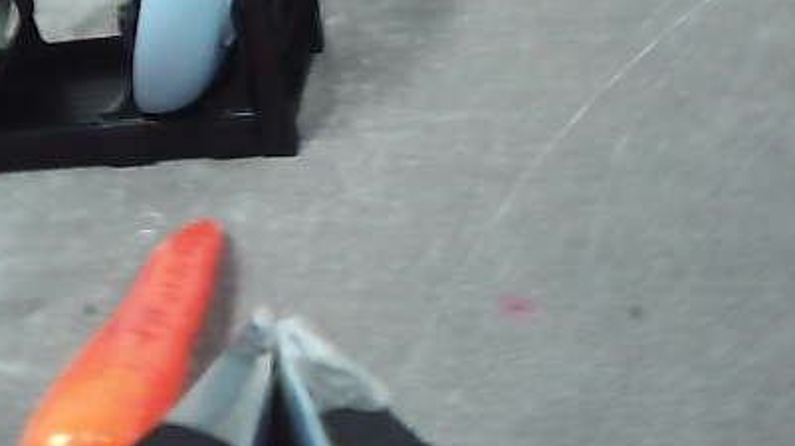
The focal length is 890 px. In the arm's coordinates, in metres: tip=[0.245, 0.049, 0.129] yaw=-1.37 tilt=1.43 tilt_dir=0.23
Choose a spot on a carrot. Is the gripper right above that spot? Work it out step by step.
Carrot: pixel (123, 361)
Going straight down, the gripper lands: below the picture
Offset right in the picture: about -0.061 m
Offset up in the picture: about 0.104 m
Picture right, in the arm's axes = (cos(yaw), sin(yaw)) = (cos(-1.37), sin(-1.37)) = (0.199, -0.980)
Picture up, in the arm's axes = (-sin(yaw), cos(yaw)) = (0.980, 0.199)
Move = offset right * picture right + offset up * picture up = -0.061 * (0.199, -0.980) + 0.104 * (0.980, 0.199) = (0.090, 0.080) m
Target = tip + move = (0.245, 0.049) + (0.090, 0.080) = (0.335, 0.129) m
Distance to move = sqrt(0.090^2 + 0.080^2) = 0.120 m
Lined up (within 0.02 m)? 0.120 >= 0.02, so no
